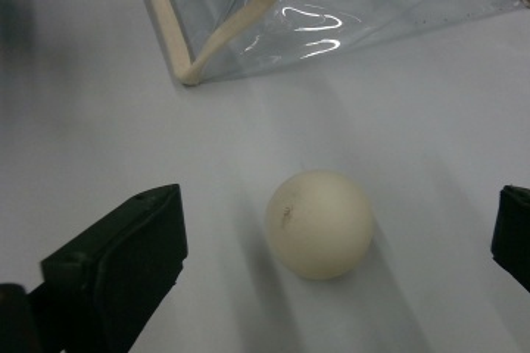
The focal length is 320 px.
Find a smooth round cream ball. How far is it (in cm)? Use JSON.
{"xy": [320, 214], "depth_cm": 10.0}
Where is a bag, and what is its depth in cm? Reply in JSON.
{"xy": [248, 47], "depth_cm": 18.8}
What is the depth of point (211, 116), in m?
0.164
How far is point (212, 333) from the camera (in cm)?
11.7
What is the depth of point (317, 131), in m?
0.162
